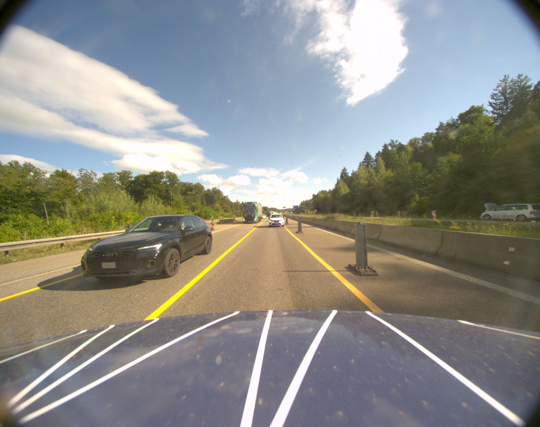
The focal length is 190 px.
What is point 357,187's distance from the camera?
200 feet

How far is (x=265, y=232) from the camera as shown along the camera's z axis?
1678 centimetres

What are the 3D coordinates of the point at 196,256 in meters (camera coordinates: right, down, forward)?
(-2.54, 1.40, 6.50)

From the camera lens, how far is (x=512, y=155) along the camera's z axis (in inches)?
805

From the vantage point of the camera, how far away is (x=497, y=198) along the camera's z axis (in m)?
22.0

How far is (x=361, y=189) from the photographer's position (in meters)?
57.9

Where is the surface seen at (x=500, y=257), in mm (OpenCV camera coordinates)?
(5534, 1014, 4574)

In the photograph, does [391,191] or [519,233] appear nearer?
[519,233]

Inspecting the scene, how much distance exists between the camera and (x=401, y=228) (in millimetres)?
8561

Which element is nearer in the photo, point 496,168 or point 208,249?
point 208,249

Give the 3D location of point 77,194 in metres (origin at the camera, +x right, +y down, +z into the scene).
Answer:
(-43.52, -4.76, 42.60)

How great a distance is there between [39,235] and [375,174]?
60.7m

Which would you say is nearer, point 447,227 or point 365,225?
point 447,227

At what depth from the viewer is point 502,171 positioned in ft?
71.7

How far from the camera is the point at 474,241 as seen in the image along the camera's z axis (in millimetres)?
5147

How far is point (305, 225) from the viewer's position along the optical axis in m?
23.5

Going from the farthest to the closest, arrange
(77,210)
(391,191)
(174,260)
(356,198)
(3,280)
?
1. (356,198)
2. (391,191)
3. (77,210)
4. (3,280)
5. (174,260)

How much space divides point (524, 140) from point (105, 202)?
5541 centimetres

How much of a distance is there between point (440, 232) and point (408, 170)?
143ft

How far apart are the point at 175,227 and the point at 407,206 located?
4682 cm

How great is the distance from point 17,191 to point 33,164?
4521cm

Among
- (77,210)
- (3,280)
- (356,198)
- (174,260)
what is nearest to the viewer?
(174,260)

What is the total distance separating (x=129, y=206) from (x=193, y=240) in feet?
120
